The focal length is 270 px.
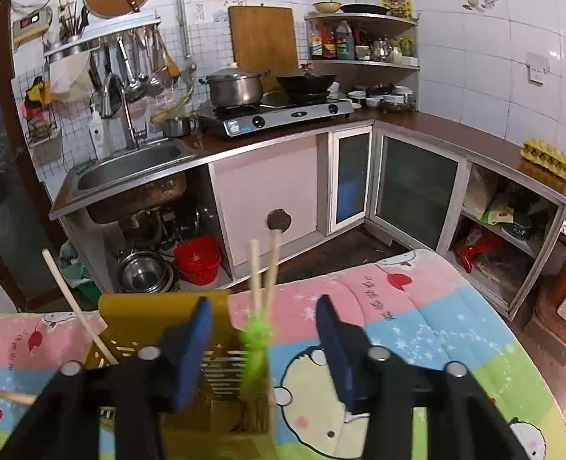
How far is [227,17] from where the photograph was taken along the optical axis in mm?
1166

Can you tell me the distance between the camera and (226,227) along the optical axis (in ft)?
3.85

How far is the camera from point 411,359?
271mm

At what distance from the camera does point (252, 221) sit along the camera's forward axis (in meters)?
1.26

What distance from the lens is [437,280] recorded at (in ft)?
1.18

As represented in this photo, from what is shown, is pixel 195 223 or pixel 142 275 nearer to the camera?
pixel 142 275

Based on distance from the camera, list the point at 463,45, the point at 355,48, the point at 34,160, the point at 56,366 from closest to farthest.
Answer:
the point at 56,366
the point at 34,160
the point at 463,45
the point at 355,48

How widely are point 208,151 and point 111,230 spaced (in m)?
0.85

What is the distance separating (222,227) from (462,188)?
1.08 meters

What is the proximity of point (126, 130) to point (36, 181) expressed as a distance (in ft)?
1.91

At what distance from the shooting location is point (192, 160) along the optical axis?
2.953ft

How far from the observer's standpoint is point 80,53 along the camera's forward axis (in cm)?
77.1

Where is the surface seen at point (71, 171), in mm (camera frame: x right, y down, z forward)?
(-1035, -293, 1031)

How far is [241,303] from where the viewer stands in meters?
0.37

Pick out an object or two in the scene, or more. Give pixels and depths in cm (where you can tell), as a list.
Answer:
- chopsticks [255, 277]
- red bucket [197, 259]: 125.4 cm
- black wok [306, 82]: 118.6 cm
- cutting board [262, 39]: 132.2 cm
- stove [279, 114]: 110.2 cm
- yellow holder [221, 418]: 24.1 cm

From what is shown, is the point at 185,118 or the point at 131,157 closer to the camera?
the point at 131,157

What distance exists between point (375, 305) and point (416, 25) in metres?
1.87

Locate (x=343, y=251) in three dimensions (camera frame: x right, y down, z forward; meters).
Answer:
(0.351, 0.125, 1.559)
